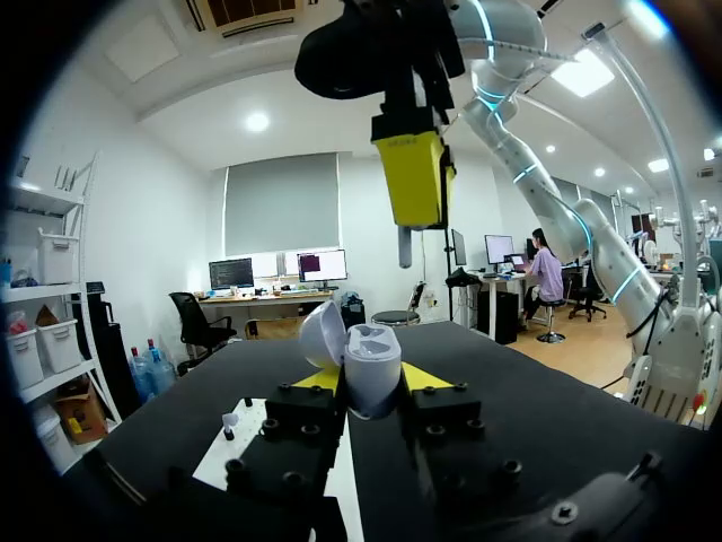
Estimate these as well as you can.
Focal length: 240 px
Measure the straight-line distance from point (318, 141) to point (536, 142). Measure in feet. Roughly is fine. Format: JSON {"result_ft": 9}
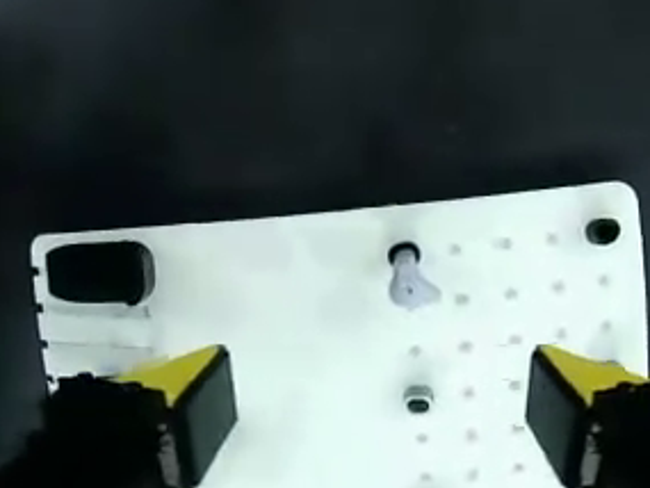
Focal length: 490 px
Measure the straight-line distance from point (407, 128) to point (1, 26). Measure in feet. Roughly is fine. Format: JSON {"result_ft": 1}
